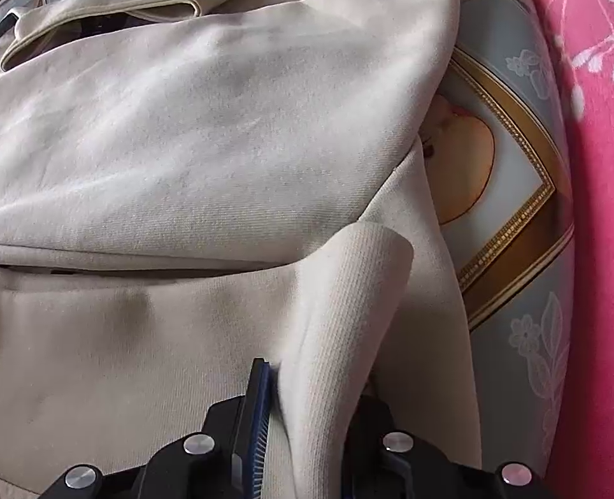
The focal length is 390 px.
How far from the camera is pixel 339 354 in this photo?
8.4 centimetres

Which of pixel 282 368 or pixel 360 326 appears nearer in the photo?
pixel 360 326

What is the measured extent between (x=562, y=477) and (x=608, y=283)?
0.08 m

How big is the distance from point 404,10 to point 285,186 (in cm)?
12.0

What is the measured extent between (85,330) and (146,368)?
3.2 cm

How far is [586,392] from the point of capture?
12.5 cm

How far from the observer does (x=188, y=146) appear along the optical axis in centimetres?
14.7

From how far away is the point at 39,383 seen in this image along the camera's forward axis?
4.93 inches

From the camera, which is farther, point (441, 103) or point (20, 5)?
point (20, 5)

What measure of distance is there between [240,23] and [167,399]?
0.18m

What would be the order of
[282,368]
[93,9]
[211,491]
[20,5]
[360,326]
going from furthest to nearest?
1. [20,5]
2. [93,9]
3. [282,368]
4. [360,326]
5. [211,491]

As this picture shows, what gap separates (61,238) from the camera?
0.445 ft

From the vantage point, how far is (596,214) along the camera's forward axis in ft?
0.49

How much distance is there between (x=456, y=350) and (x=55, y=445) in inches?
5.87

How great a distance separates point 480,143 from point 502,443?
113 millimetres

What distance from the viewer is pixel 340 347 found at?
84 mm

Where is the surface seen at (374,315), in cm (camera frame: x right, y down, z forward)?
(1.5, 1.5, 8.8)

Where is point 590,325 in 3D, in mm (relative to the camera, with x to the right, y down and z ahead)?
(123, 31, 135)

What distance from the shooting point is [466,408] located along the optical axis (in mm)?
104

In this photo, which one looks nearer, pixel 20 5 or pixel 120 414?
pixel 120 414

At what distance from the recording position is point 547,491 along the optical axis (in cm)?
5.7

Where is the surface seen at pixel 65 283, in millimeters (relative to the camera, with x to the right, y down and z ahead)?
(-101, 13, 142)

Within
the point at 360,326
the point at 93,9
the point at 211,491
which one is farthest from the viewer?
the point at 93,9
